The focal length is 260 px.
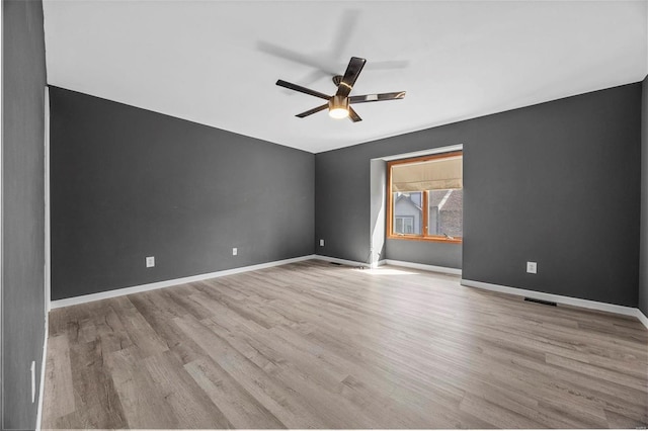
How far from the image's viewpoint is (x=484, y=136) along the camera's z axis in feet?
11.8

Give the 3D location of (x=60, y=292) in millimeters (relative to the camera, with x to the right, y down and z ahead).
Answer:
(-2798, 822, 2736)

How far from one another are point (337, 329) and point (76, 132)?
11.5 feet

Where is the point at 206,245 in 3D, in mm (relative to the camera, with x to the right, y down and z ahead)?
(-1800, 456, 3936)

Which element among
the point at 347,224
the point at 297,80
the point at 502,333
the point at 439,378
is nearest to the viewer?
the point at 439,378

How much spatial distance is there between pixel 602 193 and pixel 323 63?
10.8 ft

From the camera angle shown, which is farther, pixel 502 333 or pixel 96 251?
pixel 96 251

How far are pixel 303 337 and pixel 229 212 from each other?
8.95 feet

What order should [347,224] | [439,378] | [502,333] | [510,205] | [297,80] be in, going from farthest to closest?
[347,224] > [510,205] > [297,80] > [502,333] > [439,378]

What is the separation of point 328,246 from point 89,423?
4.46 meters

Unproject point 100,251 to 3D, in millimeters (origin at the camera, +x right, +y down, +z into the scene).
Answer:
(-2598, 418, 3002)

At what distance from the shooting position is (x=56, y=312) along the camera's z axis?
2.61 metres

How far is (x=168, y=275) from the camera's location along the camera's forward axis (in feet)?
11.6

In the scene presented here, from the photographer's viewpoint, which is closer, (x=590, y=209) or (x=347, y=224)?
(x=590, y=209)

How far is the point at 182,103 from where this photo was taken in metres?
3.19

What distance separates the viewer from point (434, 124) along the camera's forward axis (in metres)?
3.96

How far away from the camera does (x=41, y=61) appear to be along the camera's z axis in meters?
1.79

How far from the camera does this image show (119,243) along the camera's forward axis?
314cm

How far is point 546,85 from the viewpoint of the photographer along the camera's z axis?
2.72 m

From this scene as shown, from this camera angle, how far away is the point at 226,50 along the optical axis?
2.15 m

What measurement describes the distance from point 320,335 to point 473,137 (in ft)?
11.1

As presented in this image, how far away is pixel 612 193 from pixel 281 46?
3672 millimetres

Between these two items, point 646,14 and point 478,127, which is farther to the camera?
point 478,127
